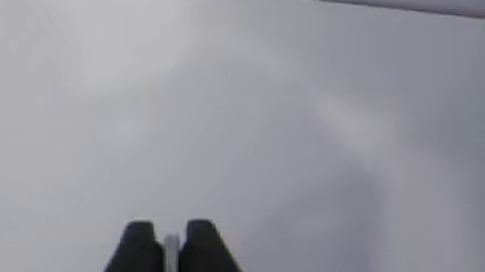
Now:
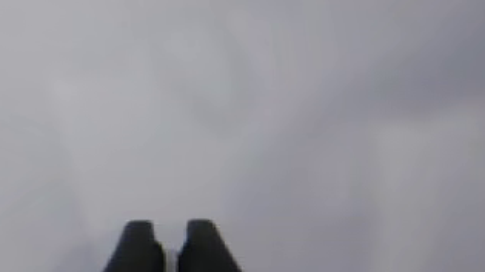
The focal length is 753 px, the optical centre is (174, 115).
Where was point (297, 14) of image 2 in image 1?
[288, 184]
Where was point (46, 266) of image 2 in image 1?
out of view
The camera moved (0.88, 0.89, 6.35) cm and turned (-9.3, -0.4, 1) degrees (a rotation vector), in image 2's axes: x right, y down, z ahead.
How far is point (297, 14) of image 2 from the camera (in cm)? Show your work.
Same point in image 1: (288, 184)
Lens distortion: small
With the camera's turn undone = (288, 184) rotated by (9.3, 0.4, -1) degrees = (293, 59)
Parallax in y = 59 - 14 = 45 px
Pixels from centre = 59 - 115 = -56 px
Depth = (focal length · move down - pixels from centre · move ahead) / parallax = (753 · 0.89 - (-56) · 6.35) / 45 = (670.17 - (-355.6)) / 45 = 1025.77 / 45 = 22.8 cm
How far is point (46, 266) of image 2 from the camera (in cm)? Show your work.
Same point in image 1: out of view, so can't triangulate
Depth by eye ≈ 22.0 cm
